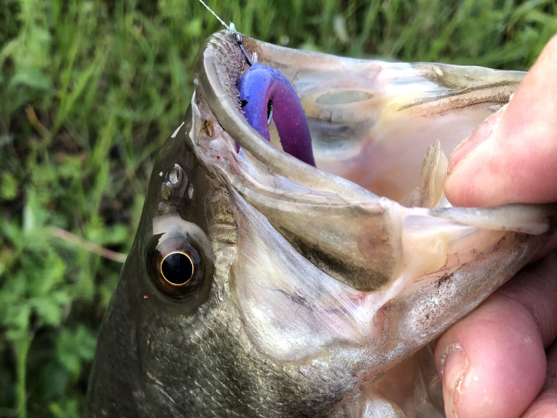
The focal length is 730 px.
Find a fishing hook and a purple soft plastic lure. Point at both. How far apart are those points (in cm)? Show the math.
Fishing hook: at (241, 46), depth ≈ 17.3 cm
Purple soft plastic lure: at (282, 109), depth ≈ 17.8 cm
Offset across the image ≈ 1.7 cm
Depth offset = 17.8 − 17.3 = 0.5 cm
Total distance = √(offset across the image² + depth offset²) = √(1.7² + 0.5²) = 1.8 cm
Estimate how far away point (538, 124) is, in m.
0.16
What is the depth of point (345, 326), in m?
0.16
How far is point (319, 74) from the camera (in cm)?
18.5
